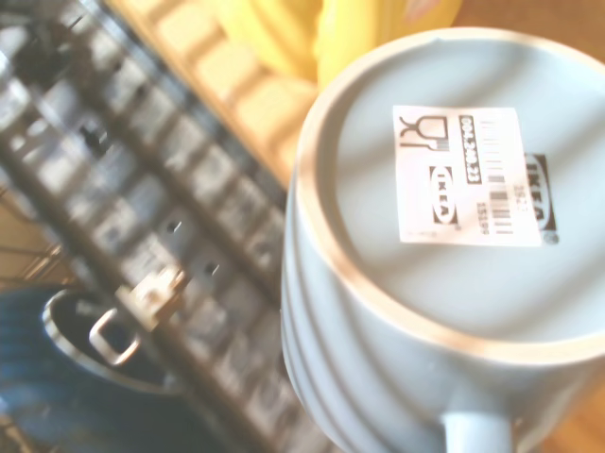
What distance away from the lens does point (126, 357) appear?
0.300 meters

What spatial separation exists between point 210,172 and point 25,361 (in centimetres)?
14.2

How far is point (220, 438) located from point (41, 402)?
0.096 m

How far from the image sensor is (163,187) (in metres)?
0.308

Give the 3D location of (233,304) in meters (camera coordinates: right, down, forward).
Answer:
(-0.040, 0.039, 0.292)

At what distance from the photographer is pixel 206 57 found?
24.1 cm

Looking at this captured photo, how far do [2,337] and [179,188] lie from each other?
12.9 cm

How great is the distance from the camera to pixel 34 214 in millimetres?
305

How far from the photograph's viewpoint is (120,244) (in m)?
0.307

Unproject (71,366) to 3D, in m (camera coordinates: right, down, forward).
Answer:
(-0.129, 0.074, 0.308)

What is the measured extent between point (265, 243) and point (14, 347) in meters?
0.150

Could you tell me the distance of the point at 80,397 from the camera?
298 mm

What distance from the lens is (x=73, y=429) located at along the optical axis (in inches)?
11.42

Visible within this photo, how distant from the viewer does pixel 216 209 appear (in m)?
0.306

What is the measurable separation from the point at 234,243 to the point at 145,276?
0.052 metres

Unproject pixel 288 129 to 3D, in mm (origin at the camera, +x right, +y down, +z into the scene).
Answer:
(-9, -41, 233)

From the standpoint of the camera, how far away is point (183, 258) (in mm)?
298

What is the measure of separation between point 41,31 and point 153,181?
0.115 metres
